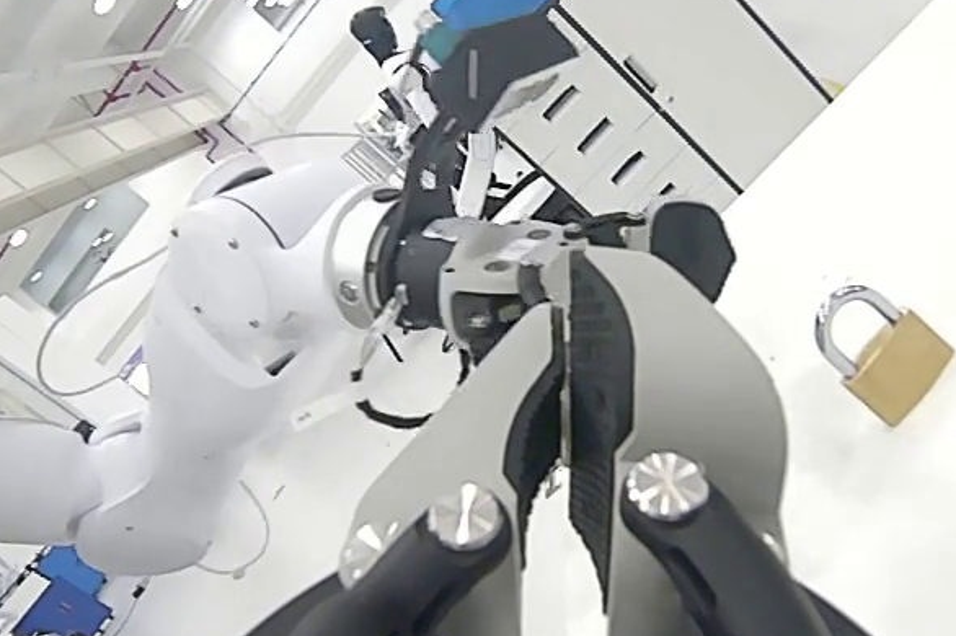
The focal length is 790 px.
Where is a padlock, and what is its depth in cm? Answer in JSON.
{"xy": [896, 364], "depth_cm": 33.6}
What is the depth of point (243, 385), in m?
0.442
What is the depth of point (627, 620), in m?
0.091
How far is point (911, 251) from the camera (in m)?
0.416
